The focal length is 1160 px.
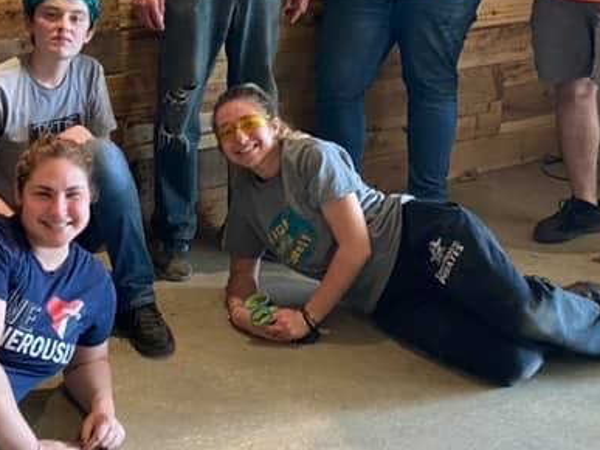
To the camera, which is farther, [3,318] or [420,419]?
[420,419]

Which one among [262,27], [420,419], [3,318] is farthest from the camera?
[262,27]

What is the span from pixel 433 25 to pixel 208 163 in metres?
0.74

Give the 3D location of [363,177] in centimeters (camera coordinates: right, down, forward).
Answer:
(20, -15, 366)

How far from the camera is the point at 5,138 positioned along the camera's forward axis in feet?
8.29

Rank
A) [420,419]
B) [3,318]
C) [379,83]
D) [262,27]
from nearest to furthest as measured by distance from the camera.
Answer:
[3,318]
[420,419]
[262,27]
[379,83]

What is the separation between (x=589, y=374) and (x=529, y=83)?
1583 millimetres

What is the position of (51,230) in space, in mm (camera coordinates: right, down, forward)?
(-422, 10, 1948)

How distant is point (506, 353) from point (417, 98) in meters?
0.99

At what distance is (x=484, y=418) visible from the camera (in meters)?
2.40

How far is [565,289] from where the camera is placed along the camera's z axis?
2742 mm

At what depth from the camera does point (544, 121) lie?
4043 millimetres

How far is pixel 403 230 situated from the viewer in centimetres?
261

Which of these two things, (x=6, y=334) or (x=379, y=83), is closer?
(x=6, y=334)

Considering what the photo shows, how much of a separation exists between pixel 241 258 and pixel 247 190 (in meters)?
0.18

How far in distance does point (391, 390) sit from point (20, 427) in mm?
844

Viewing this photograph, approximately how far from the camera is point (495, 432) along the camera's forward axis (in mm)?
2349

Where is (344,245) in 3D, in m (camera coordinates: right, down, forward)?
(0.10, 0.04, 2.56)

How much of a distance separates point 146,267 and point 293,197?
0.40 m

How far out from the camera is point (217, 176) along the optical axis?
3329mm

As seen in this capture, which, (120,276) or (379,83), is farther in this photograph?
(379,83)

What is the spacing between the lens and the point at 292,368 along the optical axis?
8.43 feet

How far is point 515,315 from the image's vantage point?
2.47 metres
